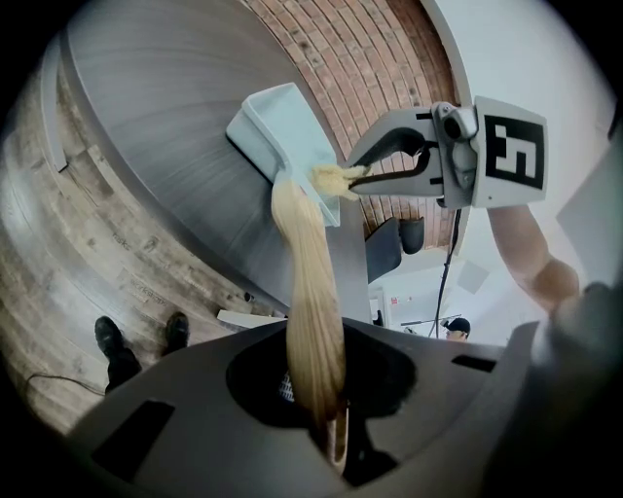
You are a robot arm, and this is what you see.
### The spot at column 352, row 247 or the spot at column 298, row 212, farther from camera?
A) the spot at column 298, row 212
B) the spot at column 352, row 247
B

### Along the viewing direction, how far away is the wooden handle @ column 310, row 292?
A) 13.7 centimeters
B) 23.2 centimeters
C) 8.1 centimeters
C

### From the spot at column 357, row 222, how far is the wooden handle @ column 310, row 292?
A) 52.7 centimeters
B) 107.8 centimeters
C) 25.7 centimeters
A

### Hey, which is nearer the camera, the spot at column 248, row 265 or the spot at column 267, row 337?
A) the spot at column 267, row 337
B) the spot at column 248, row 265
A

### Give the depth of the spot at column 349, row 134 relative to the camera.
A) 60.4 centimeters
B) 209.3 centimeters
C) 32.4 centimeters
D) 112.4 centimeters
A

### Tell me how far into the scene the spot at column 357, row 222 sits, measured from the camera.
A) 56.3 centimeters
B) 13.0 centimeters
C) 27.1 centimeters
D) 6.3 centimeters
A

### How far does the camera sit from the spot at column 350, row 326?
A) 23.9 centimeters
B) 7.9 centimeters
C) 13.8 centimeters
B

